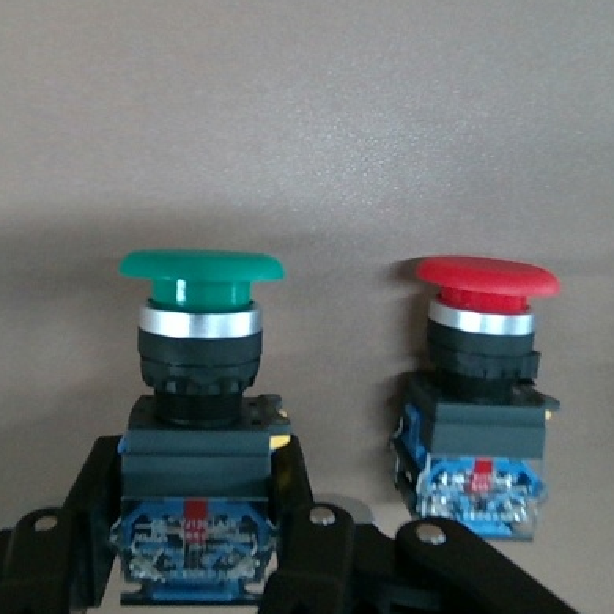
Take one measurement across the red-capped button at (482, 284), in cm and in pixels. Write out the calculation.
Real size ~ 3.6 cm
Endpoints: (421, 277), (556, 294)
Size in pixels = sqrt((556 - 421)**2 + (294 - 277)**2) = 136 px
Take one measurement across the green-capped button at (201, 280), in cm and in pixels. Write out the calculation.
Real size ~ 1.3 cm
Endpoints: (200, 312), (202, 251)
Size in pixels = sqrt((202 - 200)**2 + (312 - 251)**2) = 61 px
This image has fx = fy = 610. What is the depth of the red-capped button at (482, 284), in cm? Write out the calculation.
Depth = focal length * real size / size in pixels = 610 * 3.6 / 136 = 16.1 cm
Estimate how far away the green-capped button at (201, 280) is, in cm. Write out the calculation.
Depth = focal length * real size / size in pixels = 610 * 1.3 / 61 = 13.0 cm
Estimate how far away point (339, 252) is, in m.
0.192
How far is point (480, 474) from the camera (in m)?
0.169
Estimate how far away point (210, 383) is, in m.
0.133
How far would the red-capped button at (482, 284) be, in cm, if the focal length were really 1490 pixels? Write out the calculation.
Depth = focal length * real size / size in pixels = 1490 * 3.6 / 136 = 39.4 cm
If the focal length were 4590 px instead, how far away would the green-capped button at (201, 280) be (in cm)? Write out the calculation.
Depth = focal length * real size / size in pixels = 4590 * 1.3 / 61 = 97.8 cm
